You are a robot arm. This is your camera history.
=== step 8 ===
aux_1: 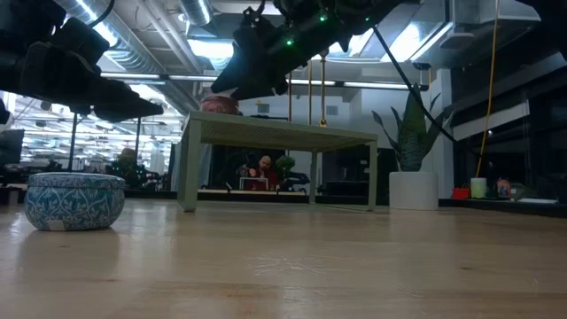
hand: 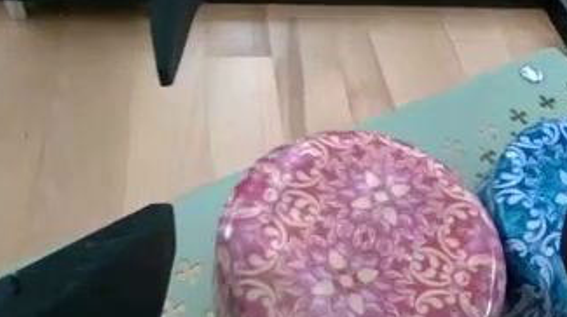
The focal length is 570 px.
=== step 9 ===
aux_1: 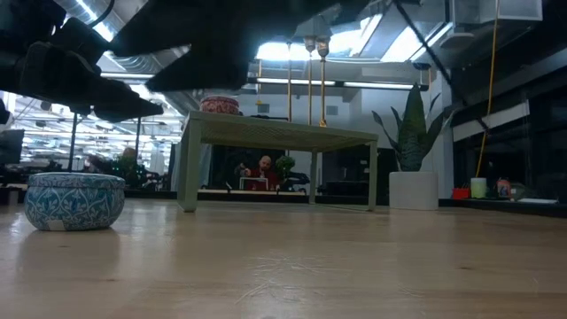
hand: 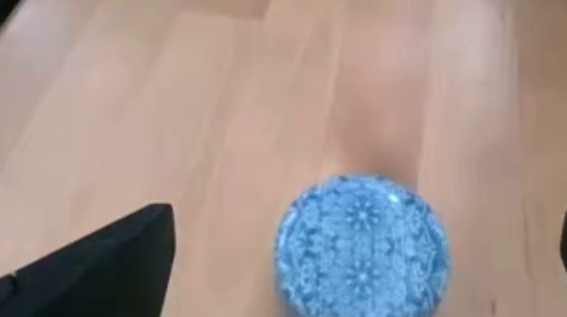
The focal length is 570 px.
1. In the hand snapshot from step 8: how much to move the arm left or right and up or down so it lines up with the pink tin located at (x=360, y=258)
Left: 0.003 m, then down: 0.008 m
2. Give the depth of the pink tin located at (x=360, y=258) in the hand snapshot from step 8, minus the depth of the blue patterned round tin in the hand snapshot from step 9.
-0.078 m
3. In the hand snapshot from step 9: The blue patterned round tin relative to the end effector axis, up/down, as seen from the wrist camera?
Down: 0.051 m
